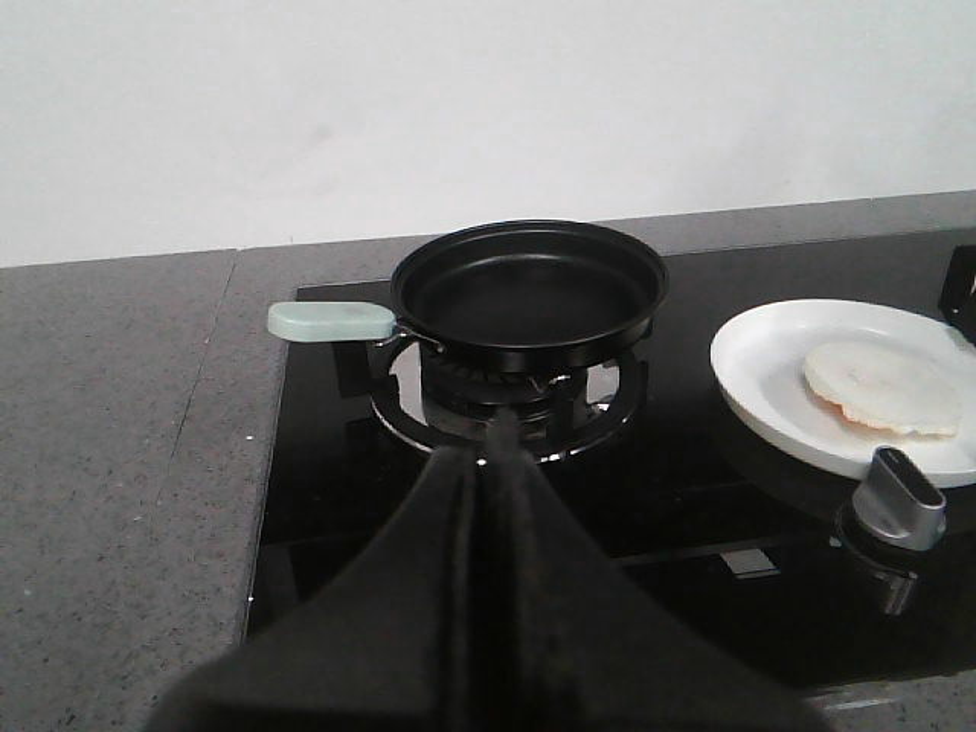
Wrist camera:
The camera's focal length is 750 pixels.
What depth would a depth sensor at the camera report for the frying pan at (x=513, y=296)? Somewhere near 0.494 m.
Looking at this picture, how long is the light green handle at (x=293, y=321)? I'd guess 0.063 m.
